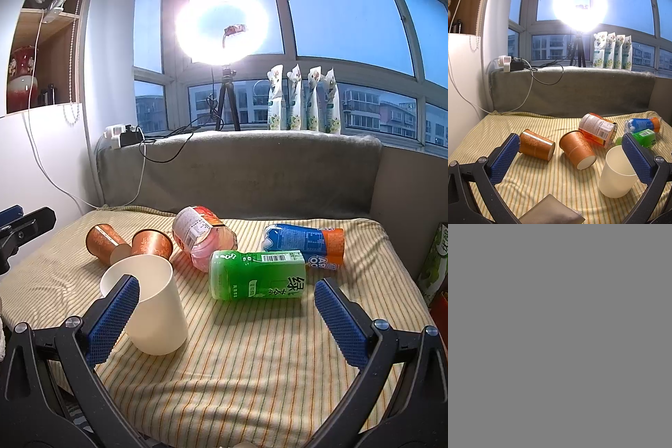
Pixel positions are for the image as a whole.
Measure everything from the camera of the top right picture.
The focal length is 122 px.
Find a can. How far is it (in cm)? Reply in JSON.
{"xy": [598, 130], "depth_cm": 31.1}
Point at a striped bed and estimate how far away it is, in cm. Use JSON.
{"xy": [534, 180], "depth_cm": 21.5}
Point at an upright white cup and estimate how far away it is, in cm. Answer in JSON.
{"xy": [616, 174], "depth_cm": 14.7}
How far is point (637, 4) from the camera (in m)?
1.031
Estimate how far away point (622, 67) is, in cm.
70.4
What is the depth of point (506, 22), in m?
0.631
